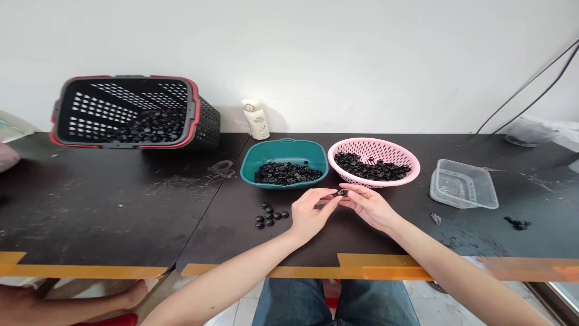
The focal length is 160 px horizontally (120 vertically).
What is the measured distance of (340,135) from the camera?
649mm

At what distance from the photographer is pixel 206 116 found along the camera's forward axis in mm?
520

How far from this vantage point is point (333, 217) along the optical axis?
0.38 meters

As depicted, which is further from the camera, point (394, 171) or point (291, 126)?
point (291, 126)

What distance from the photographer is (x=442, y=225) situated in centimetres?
32.1

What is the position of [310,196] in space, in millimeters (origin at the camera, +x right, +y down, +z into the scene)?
(38, 76, 271)

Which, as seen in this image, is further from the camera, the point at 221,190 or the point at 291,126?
the point at 291,126

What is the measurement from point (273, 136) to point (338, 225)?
0.51 meters

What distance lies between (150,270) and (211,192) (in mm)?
213

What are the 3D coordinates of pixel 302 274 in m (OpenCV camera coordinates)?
(0.023, 0.262, 0.275)

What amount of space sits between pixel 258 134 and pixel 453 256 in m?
0.65

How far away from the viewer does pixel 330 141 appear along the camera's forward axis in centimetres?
65.8

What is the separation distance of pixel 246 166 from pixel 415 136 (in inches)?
28.84

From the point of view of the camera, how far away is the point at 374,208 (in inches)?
10.68

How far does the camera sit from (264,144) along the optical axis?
494mm

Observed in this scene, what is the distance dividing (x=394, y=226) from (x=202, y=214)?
41.5 cm

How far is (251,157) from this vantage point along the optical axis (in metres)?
0.45

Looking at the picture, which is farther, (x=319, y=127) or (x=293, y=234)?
(x=319, y=127)

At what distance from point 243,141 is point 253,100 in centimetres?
20.9

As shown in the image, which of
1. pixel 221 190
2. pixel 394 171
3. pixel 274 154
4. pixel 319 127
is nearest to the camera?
pixel 394 171

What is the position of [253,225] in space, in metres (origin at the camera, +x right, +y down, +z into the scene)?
(-0.080, 0.185, 0.362)

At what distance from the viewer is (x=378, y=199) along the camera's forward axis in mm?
293

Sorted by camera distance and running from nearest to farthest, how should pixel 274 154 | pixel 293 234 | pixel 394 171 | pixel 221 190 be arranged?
1. pixel 293 234
2. pixel 394 171
3. pixel 221 190
4. pixel 274 154
